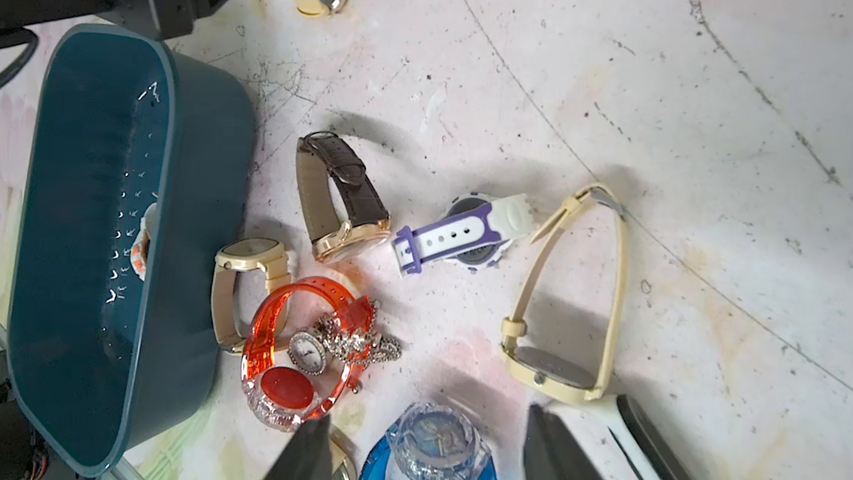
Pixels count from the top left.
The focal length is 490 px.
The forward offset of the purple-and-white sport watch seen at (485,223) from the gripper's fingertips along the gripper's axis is 10 cm.
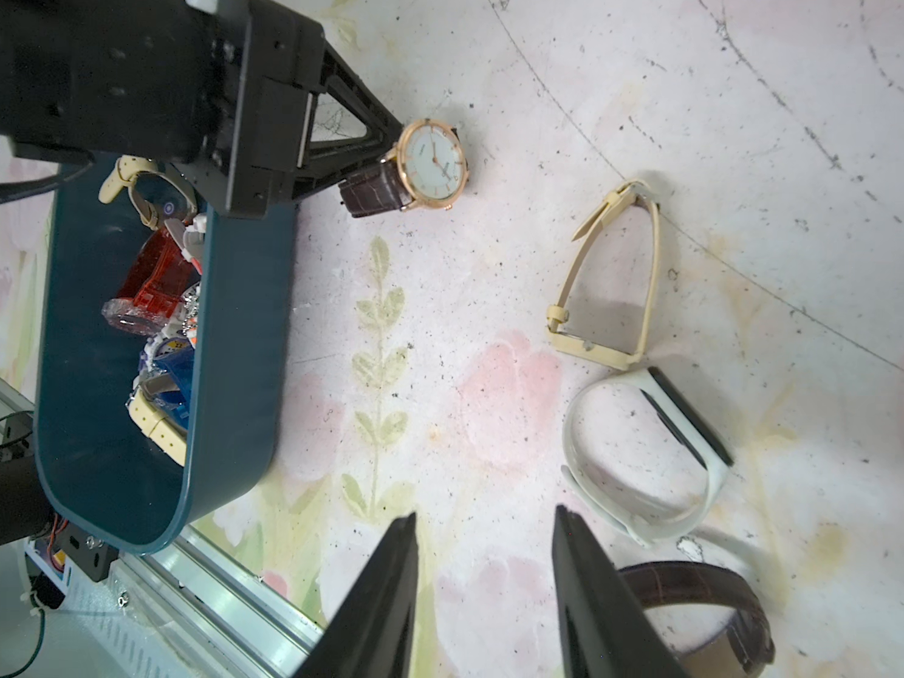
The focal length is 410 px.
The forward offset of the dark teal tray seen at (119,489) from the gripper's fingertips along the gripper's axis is 12 cm.
